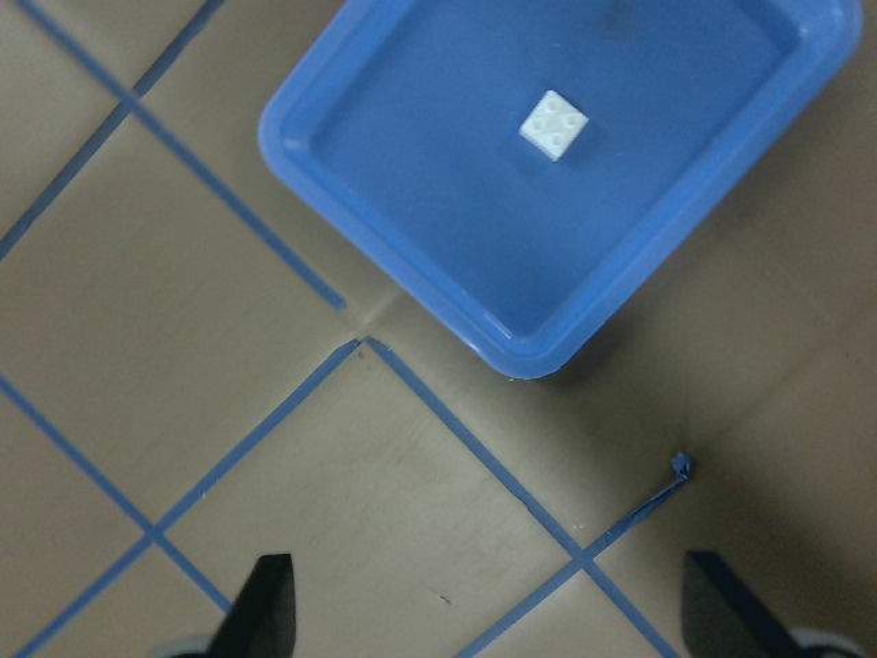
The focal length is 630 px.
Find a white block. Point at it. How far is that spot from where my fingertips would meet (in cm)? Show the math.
Where the fingertips would meet: at (491, 558), depth ≈ 16.0 cm
White block: at (552, 126), depth ≈ 42.9 cm
Ahead = object depth − fingertip depth = 42.9 − 16.0 = 26.9 cm
Right of the fingertips ≈ 6.2 cm
Down from the fingertips ≈ -19.5 cm
Distance = √(ahead² + right² + down²) = √(26.9² + 6.2² + (-19.5)²) = 33.8 cm
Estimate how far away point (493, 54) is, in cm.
43.4
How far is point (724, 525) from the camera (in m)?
0.473
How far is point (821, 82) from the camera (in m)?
0.393
